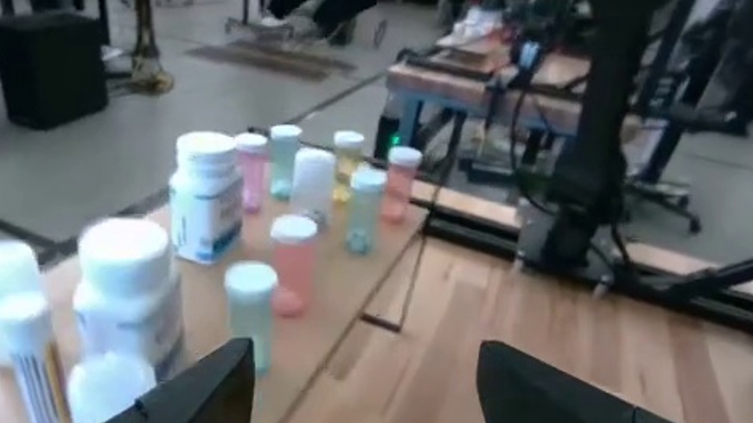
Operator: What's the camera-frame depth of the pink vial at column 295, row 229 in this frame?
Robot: Its depth is about 30.5 centimeters.
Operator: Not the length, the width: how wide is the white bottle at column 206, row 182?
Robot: Best guess: 4.7 centimeters.
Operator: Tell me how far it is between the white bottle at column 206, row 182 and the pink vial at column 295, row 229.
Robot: Best guess: 7.7 centimeters.
